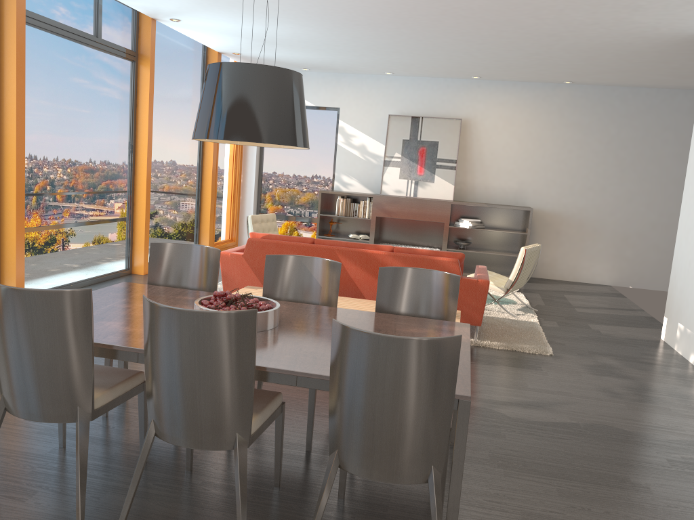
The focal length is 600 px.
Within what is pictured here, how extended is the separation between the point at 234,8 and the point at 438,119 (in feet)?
14.3

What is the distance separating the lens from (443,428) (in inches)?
86.2

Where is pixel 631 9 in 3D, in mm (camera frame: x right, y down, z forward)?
(2572, -2213, 5424)

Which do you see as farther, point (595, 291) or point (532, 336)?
point (595, 291)

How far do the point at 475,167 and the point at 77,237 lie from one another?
6236 millimetres

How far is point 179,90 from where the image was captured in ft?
27.8

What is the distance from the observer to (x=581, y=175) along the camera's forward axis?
380 inches

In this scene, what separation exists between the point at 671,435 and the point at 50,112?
19.7 feet

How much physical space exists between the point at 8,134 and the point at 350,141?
19.6 ft

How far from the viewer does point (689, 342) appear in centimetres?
564

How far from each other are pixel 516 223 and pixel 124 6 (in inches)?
256

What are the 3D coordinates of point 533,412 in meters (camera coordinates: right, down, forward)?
(1.25, 1.06, 4.04)

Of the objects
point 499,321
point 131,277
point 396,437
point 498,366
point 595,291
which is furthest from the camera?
point 595,291

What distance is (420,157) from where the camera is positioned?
9.88 meters

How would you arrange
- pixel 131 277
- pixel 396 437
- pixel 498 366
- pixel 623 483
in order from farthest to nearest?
pixel 131 277, pixel 498 366, pixel 623 483, pixel 396 437

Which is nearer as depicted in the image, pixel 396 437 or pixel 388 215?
pixel 396 437

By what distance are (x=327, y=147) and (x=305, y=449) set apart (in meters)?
7.81

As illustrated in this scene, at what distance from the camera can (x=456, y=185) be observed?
33.0 feet

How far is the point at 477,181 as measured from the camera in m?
9.99

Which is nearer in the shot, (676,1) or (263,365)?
(263,365)

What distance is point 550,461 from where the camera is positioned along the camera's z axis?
334 cm

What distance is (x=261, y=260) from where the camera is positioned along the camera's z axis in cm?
580

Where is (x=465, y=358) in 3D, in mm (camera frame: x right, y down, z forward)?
(535, 470, 2720)
